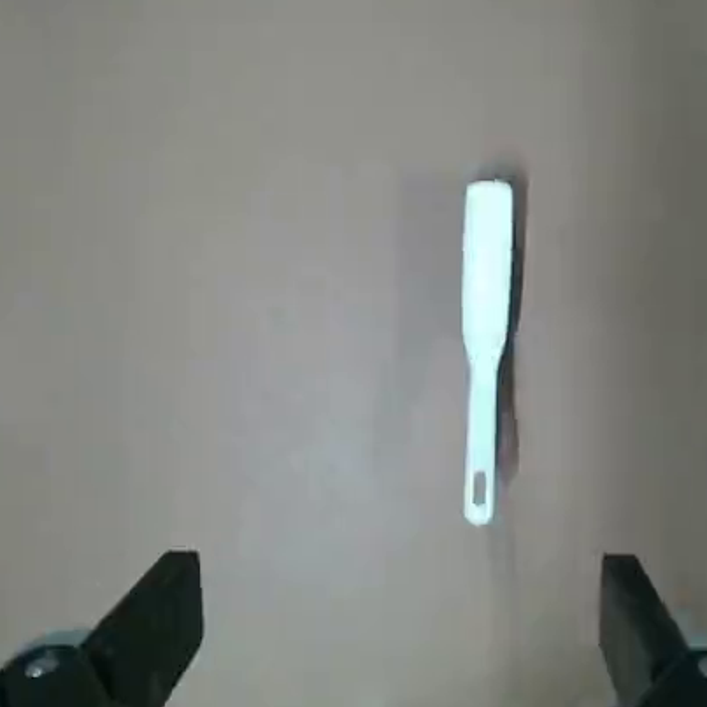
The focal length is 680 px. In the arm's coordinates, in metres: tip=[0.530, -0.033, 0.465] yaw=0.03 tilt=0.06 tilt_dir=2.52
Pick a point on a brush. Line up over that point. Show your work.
Brush: at (483, 344)
Going straight down, the gripper lands at: (466, 355)
Offset right in the image ≈ 0.015 m
Offset up in the image ≈ 0.016 m
Image right, in the arm's axes = (cos(yaw), sin(yaw)) = (cos(0.03), sin(0.03)) = (1.000, 0.030)
Image up, in the arm's axes = (-sin(yaw), cos(yaw)) = (-0.030, 1.000)
Move = offset right × image right + offset up × image up = 0.015 × (1.000, 0.030) + 0.016 × (-0.030, 1.000) = (0.015, 0.016) m
Target = tip + move = (0.530, -0.033) + (0.015, 0.016) = (0.545, -0.017) m
Distance to move = √(0.015² + 0.016²) = 0.022 m
Already lined up (within 0.02 m)? 0.022 ≥ 0.02, so no
